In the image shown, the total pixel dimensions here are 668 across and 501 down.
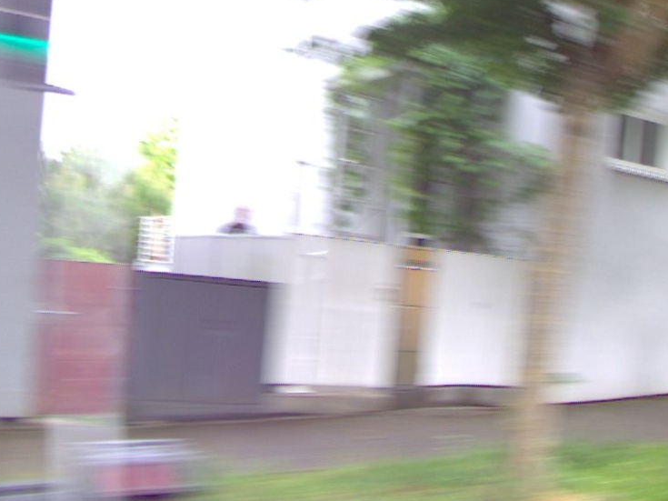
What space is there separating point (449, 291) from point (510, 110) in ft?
7.43

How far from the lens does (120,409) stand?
25.2ft

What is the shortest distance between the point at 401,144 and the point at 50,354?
16.1 feet

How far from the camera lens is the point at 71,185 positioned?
18616 millimetres

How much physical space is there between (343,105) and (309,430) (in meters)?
5.18

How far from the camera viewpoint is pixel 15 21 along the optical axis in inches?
148

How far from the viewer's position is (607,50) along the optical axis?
569 centimetres

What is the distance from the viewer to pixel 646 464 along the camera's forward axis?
22.1ft

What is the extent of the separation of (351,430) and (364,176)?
5079mm

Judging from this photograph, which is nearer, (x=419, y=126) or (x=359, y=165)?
(x=419, y=126)

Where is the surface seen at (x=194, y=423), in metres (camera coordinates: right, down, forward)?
(-1.24, 1.47, 7.81)

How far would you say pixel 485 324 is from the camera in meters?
9.69

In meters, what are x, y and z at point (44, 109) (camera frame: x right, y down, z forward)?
(-2.34, -1.10, 7.05)

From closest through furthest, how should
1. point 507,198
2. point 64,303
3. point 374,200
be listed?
point 64,303, point 507,198, point 374,200

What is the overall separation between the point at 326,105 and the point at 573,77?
660 cm

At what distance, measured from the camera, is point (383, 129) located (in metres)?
12.2

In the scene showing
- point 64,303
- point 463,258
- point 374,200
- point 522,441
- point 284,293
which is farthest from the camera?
point 374,200

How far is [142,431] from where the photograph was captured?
24.2 feet

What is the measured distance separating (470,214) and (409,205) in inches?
28.6

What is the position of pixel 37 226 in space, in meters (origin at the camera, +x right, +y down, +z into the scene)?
(-2.46, -0.19, 7.18)

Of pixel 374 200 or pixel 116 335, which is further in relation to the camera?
pixel 374 200

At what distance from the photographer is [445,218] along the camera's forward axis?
34.4 ft
